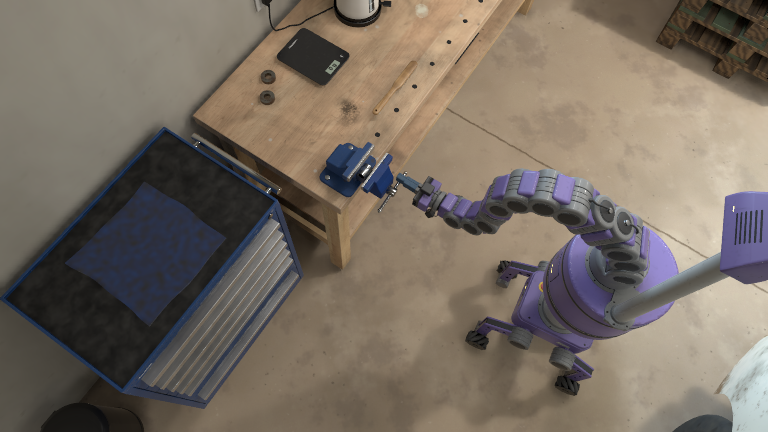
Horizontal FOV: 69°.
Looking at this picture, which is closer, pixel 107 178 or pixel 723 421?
pixel 107 178

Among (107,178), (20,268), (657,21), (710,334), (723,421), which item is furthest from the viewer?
(657,21)

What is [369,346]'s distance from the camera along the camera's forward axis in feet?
8.23

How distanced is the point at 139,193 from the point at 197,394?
2.707 ft

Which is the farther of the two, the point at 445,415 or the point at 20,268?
the point at 445,415

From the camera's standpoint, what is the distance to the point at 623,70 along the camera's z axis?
10.290ft

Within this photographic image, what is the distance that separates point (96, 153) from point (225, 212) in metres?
0.40

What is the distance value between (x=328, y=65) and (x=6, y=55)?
101.2cm

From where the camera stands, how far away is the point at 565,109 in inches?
119.04

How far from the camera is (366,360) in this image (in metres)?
2.49

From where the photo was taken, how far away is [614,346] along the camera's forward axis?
2.55 metres

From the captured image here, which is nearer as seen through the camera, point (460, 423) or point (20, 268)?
point (20, 268)

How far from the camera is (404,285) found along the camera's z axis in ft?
8.60

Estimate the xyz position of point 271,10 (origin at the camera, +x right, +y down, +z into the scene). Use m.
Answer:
(-0.408, -0.746, 2.018)

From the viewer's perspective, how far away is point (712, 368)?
8.317 ft

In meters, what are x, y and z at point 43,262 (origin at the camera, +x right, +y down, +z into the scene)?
(-0.989, 0.135, 1.615)

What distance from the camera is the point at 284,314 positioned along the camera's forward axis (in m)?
2.55

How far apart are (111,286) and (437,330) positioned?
1.44 m

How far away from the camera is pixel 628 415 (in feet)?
8.02

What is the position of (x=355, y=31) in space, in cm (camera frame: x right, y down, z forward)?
(-10.6, -68.7, 207.0)

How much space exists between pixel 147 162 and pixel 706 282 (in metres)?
1.57

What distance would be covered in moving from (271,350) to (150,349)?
987mm

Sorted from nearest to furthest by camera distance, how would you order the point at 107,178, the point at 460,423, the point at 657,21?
the point at 107,178 < the point at 460,423 < the point at 657,21
